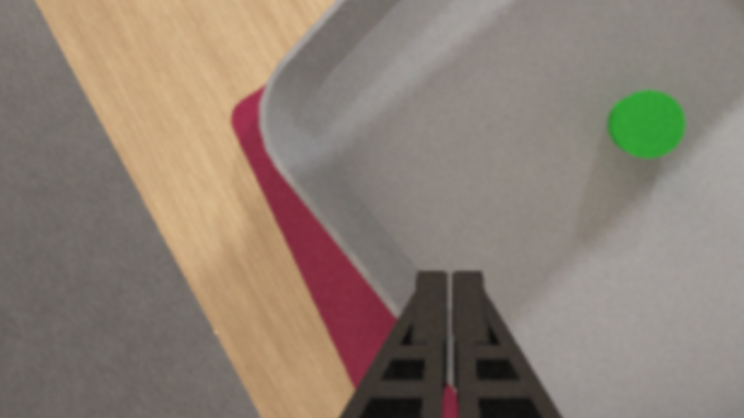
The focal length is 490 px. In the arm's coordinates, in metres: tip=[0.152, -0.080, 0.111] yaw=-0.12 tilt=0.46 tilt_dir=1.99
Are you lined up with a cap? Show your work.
Cap: pixel (646, 124)
Where the gripper would land: (524, 190)
Gap right in the image ≈ 0.051 m
Gap up in the image ≈ 0.031 m
Image right, in the arm's axes = (cos(yaw), sin(yaw)) = (cos(-0.12), sin(-0.12)) = (0.993, -0.120)
Image up, in the arm's axes = (-sin(yaw), cos(yaw)) = (0.120, 0.993)
Move = gap right × image right + gap up × image up = 0.051 × (0.993, -0.120) + 0.031 × (0.120, 0.993) = (0.054, 0.025) m
Goal = tip + move = (0.152, -0.080) + (0.054, 0.025) = (0.206, -0.055) m
Length of the move = √(0.054² + 0.025²) = 0.060 m
Lined up (within 0.02 m)? 0.060 ≥ 0.02, so no
